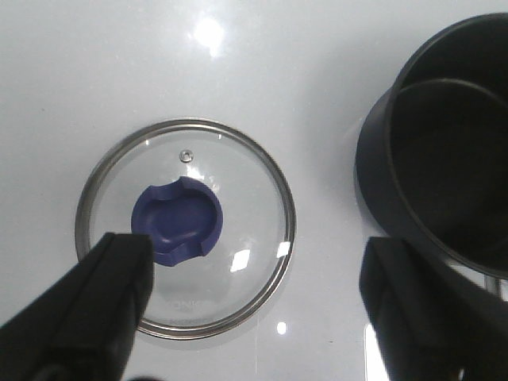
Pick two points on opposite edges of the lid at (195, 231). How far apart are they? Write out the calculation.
Real size: about 17.8 cm
Endpoints: (120, 142), (259, 307)
Size in pixels = sqrt((259 - 120)^2 + (307 - 142)^2) = 216 px
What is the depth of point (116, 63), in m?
0.345
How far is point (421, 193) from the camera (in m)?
0.325
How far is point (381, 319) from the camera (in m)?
0.092
